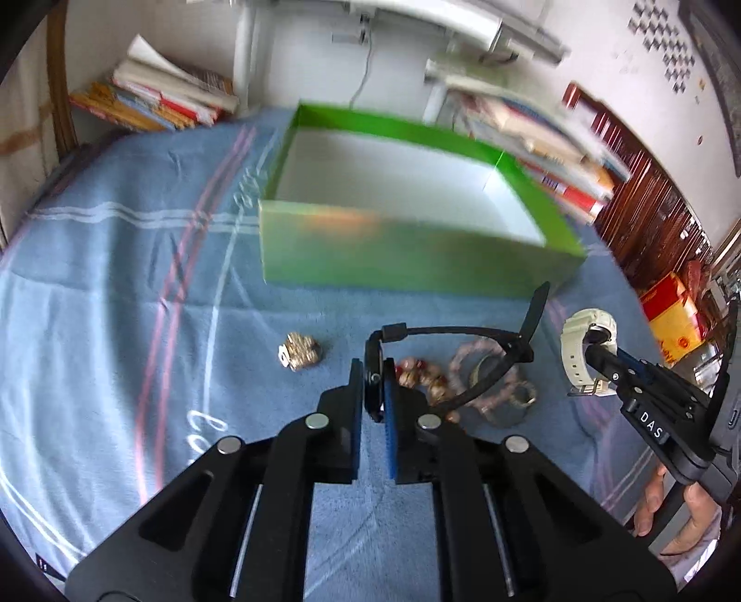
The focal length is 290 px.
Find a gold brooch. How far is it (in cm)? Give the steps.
Pixel: (299, 354)
Edge pixels: (279, 346), (321, 360)
Span in pixels = √((321 − 279)² + (360 − 346)²) = 44 px
Actual span ≈ 2.7 cm
Distance = focal length × actual span ÷ span in pixels = 290 × 2.7 ÷ 44 = 17.8 cm
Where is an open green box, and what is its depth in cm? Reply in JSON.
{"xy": [408, 222], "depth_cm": 16.3}
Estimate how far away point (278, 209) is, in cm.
14.7
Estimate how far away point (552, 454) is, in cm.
16.5
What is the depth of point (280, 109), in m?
0.432
